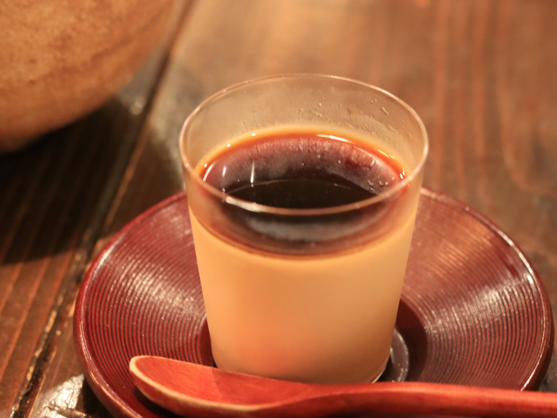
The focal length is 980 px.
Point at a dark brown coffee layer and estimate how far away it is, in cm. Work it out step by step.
Pixel: (301, 170)
Opposite edges: (202, 169), (401, 173)
Apparent size = √((401 − 202)² + (173 − 169)²) = 199 px
Actual size ≈ 5.7 cm
Distance = focal length × actual size / apparent size = 980 × 5.7 / 199 = 28.1 cm
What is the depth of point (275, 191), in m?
0.270
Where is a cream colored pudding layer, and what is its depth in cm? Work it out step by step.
Pixel: (302, 308)
Opposite edges: (207, 308), (395, 308)
Apparent size = 395 − 207 = 188 px
Actual size ≈ 5.0 cm
Distance = focal length × actual size / apparent size = 980 × 5.0 / 188 = 26.1 cm
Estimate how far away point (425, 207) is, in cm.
33.4
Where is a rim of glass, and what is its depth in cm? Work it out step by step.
Pixel: (299, 211)
Opposite edges: (179, 150), (427, 154)
Apparent size = √((427 − 179)² + (154 − 150)²) = 248 px
Actual size ≈ 6.2 cm
Distance = focal length × actual size / apparent size = 980 × 6.2 / 248 = 24.5 cm
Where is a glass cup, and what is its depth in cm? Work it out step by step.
Pixel: (303, 253)
Opposite edges: (301, 379), (306, 74)
Apparent size = √((306 − 301)² + (379 − 74)²) = 305 px
Actual size ≈ 8.2 cm
Distance = focal length × actual size / apparent size = 980 × 8.2 / 305 = 26.3 cm
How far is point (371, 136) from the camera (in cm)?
29.3
